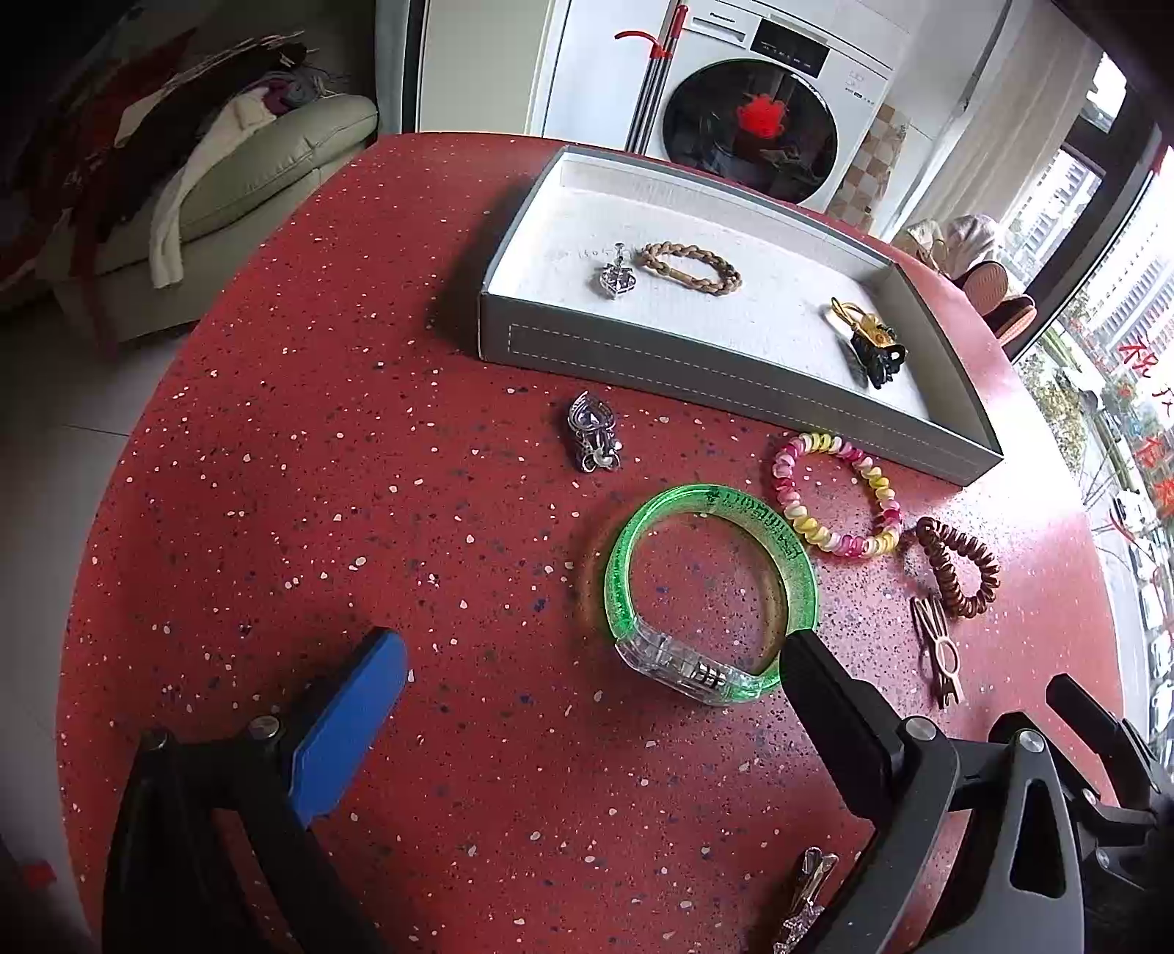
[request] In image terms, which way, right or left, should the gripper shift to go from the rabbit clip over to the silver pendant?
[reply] left
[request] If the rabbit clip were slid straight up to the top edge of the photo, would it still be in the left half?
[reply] no
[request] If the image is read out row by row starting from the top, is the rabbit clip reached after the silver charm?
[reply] yes
